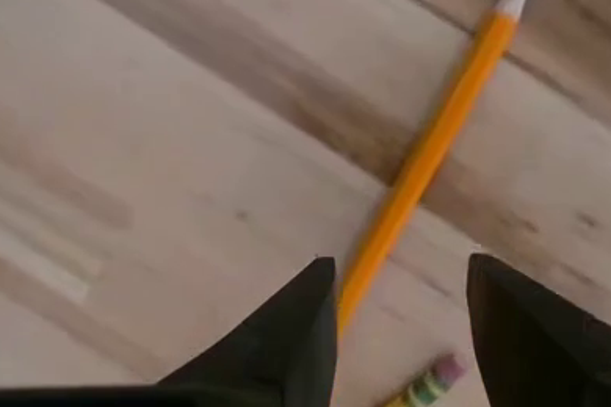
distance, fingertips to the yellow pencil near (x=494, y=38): 0.061m.
